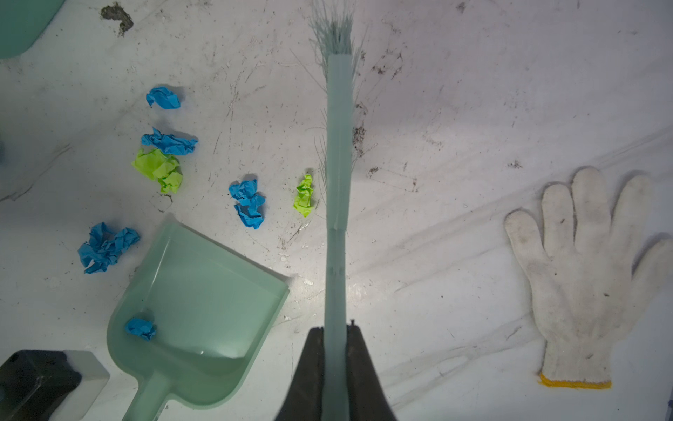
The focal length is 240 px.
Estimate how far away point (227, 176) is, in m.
0.24
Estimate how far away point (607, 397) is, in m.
0.26
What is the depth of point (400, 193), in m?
0.24
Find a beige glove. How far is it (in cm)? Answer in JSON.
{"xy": [590, 300], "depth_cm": 24.0}
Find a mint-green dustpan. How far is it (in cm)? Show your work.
Location: (211, 301)
Opposite edges: (118, 304), (246, 373)
Size in pixels = √((246 - 118)² + (373 - 304)²) = 145 px
Actual size ≈ 15.1 cm
Depth = focal length · actual size / size in pixels = 240 · 15.1 / 145 = 25.0 cm
